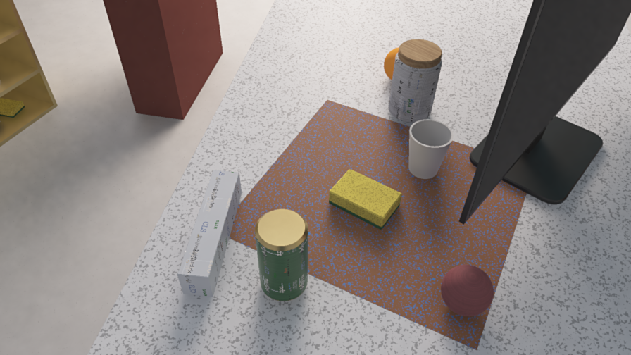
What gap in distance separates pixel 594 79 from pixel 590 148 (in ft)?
0.810

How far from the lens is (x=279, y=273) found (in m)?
0.648

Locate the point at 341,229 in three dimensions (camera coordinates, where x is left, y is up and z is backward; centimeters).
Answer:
(-3.9, -8.0, -78.8)

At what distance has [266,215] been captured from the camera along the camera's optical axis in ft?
2.119

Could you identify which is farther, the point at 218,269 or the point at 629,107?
the point at 629,107

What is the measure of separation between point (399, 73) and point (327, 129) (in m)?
0.163

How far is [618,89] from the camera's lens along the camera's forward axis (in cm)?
105.9

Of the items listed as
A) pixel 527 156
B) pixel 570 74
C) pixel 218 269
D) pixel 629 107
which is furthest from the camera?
pixel 629 107

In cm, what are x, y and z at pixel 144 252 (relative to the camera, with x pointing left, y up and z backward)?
(25.0, -11.0, -75.3)

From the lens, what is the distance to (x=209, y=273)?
2.205 feet

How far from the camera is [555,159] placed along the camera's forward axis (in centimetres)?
89.2

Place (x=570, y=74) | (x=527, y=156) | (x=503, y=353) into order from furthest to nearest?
(x=527, y=156)
(x=570, y=74)
(x=503, y=353)

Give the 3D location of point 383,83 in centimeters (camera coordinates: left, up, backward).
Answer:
(-14.0, 19.3, -105.9)

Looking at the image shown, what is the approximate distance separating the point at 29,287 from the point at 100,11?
1.599 metres

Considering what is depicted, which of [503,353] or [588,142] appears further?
[588,142]

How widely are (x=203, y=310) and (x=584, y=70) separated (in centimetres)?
72.9

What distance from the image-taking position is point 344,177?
827 mm

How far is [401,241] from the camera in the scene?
0.774m

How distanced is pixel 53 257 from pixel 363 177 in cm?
111.9

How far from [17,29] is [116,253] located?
0.874 m

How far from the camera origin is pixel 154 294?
704 mm

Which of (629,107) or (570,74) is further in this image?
(629,107)

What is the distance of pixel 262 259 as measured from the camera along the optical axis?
2.113 ft
